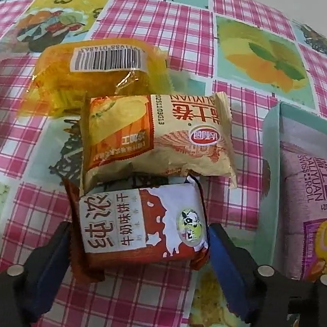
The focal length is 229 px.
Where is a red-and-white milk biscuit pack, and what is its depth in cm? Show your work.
Location: (141, 231)
Opposite edges: (81, 234), (205, 216)
Span in the image = sqrt((205 - 81)^2 + (234 - 216)^2) = 125 px
True span ≈ 6.3 cm
Depth = focal length * true span / span in the image = 229 * 6.3 / 125 = 11.5 cm
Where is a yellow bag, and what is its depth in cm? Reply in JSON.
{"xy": [97, 74], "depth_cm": 13.2}
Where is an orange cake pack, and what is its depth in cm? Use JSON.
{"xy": [156, 140], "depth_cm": 11.4}
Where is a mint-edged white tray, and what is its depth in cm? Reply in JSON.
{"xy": [277, 140], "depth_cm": 12.7}
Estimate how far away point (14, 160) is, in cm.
14.9
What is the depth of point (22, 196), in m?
0.138
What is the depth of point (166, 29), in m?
0.205
